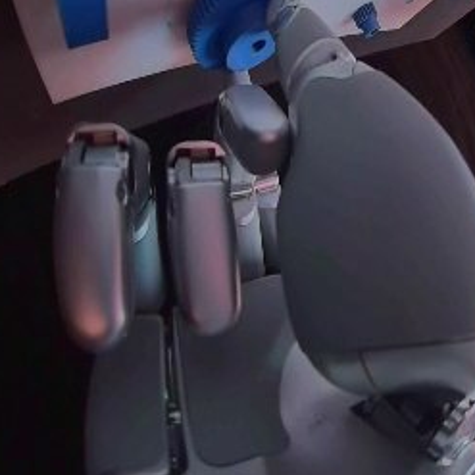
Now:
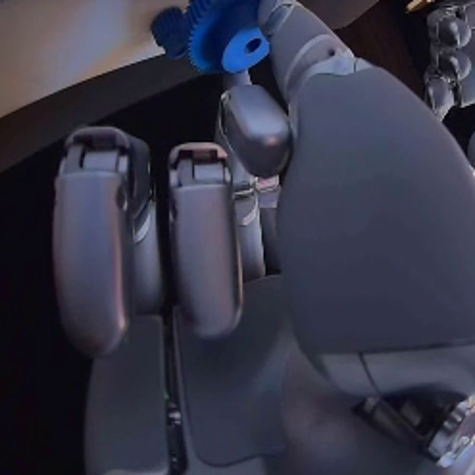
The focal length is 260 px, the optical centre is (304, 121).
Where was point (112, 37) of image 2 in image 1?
[335, 13]
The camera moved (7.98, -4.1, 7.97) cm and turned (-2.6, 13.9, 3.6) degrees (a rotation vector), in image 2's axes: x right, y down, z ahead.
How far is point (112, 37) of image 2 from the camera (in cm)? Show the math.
Same point in image 1: (335, 13)
Lens distortion: too large to triangulate
Depth: about 12.0 cm
